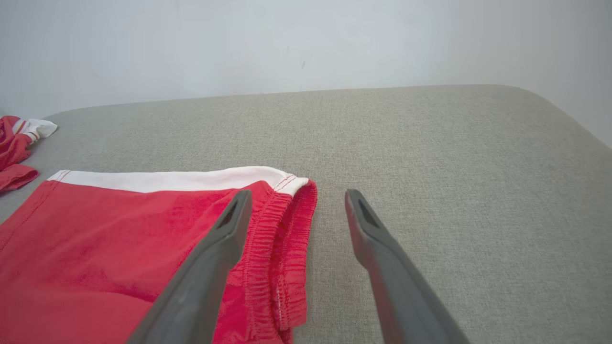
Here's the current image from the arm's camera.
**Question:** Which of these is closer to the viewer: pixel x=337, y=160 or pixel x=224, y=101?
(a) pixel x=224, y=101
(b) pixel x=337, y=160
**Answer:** b

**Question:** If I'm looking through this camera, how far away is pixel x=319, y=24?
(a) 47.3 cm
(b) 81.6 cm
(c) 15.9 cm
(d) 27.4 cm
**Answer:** a

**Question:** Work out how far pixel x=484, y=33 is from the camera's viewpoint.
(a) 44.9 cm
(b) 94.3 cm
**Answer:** a

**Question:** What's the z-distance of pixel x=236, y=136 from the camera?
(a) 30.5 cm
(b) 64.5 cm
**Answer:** a

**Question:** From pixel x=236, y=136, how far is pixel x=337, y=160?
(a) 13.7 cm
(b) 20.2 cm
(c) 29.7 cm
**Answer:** a

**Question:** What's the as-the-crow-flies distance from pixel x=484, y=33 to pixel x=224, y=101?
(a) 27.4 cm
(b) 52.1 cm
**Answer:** b

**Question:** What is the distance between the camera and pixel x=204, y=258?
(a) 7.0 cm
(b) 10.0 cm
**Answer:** a

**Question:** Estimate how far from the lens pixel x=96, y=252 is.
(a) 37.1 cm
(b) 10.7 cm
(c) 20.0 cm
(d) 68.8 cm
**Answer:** c

